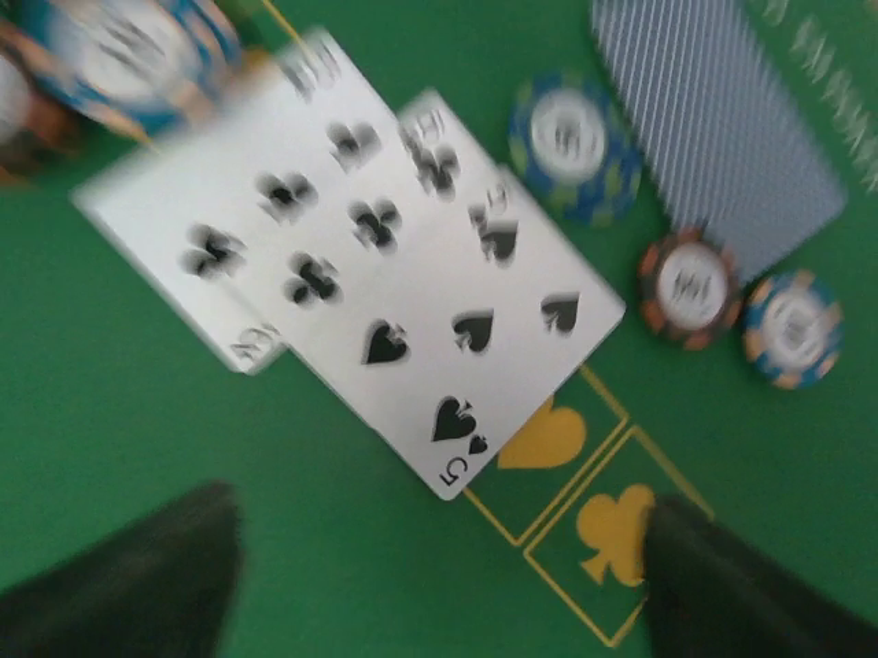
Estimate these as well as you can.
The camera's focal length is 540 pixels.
Which way should the camera turn, left or right, for the chip at (x=793, y=322) to leave the frame before whatever is at the centre of the current view does?
a) right
b) left
=> b)
Which side of the card at (x=468, y=332), left or right from the camera's view, can a gripper come in from sideways with no risk of bumping the chip at (x=793, y=322)?
a) left
b) right
=> a)
